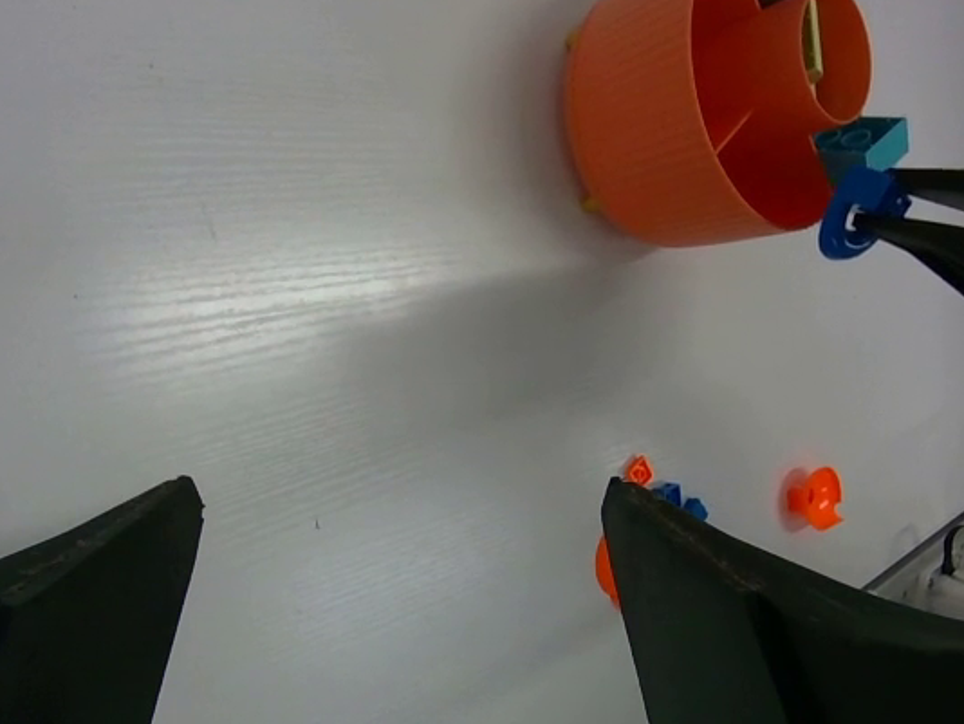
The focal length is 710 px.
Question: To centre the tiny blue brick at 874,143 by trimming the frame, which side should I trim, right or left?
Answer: left

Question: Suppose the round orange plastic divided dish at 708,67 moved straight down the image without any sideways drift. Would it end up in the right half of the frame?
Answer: yes

